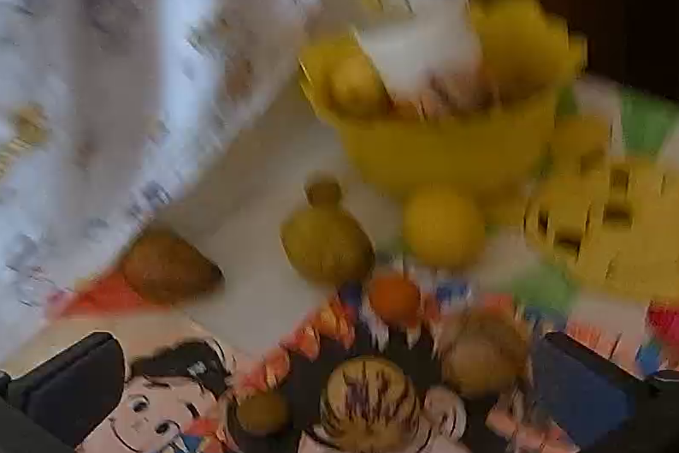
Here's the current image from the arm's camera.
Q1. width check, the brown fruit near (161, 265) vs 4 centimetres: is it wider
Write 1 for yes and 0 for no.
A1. 1

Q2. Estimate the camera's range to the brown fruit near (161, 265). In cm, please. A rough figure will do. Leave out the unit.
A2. 45

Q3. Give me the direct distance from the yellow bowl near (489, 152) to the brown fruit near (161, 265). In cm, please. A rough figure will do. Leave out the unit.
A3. 24

